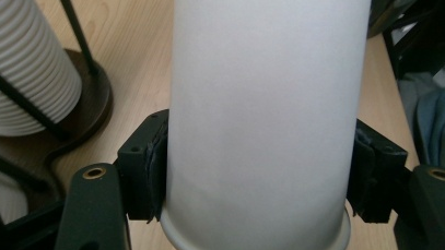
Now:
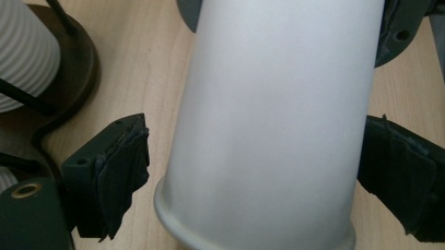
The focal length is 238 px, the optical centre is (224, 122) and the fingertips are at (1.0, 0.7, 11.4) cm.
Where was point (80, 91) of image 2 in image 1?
[93, 122]
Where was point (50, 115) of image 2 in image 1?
[64, 140]
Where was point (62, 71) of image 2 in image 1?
[80, 104]
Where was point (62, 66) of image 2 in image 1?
[81, 100]
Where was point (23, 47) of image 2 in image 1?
[53, 76]
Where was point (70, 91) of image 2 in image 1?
[85, 121]
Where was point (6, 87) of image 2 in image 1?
[35, 112]
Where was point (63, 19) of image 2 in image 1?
[90, 61]
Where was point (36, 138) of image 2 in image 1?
[48, 159]
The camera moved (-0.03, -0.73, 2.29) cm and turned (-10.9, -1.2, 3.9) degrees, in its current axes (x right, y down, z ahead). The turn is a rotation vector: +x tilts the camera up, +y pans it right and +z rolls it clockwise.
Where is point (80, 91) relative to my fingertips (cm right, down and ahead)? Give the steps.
Same point in image 1: (93, 122)
Lens distortion: small, but the parallax is too slight for a reliable depth
Depth by eye ≈ 16.5 cm
Right of the camera = (x - centre x) × depth / focal length = (80 - 224) × 16.5 / 238 = -10.0 cm
Down from the camera = (y - centre y) × depth / focal length = (91 - 122) × 16.5 / 238 = -2.1 cm
Offset = (right, down, depth) - fingertips = (-10.0, -2.1, 16.5) - (1.0, 0.7, 11.4) = (-11.0, -2.8, 5.1) cm
Is that point where the fingertips would close? no
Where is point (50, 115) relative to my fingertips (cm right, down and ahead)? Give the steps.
Same point in image 1: (64, 140)
Lens distortion: small
Corrected for the turn = (64, 140) rotated by (10.9, 1.2, -3.9) degrees = (71, 105)
Disparity in x = 71 - 50 = 21 px
Pixels from centre = 71 - 224 = -153 px
Depth = (focal length × move right - pixels from centre × move ahead) / disparity = (238 × (-0.03) - (-153) × 2.29) / 21 = (-7.14 - (-350.37)) / 21 = 343.23 / 21 = 16.3 cm
Right of the camera = (x - centre x) × depth / focal length = (50 - 224) × 16.3 / 238 = -11.9 cm
Down from the camera = (y - centre y) × depth / focal length = (115 - 122) × 16.3 / 238 = -0.5 cm
Offset = (right, down, depth) - fingertips = (-11.9, -0.5, 16.3) - (1.0, 0.7, 11.4) = (-12.9, -1.2, 4.9) cm
Is that point where the fingertips would close? no
